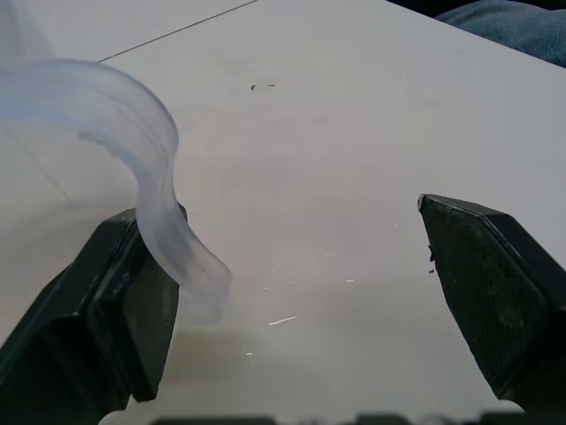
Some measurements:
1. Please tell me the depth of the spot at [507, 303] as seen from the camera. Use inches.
Roughly 2.5 in
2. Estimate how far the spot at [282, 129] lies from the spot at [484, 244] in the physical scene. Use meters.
Roughly 0.154 m
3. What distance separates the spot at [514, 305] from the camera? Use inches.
Roughly 2.5 in
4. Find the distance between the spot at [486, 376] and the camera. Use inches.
Roughly 2.8 in
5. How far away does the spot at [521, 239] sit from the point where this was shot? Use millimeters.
Roughly 66 mm
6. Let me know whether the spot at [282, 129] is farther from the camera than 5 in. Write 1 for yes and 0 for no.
1
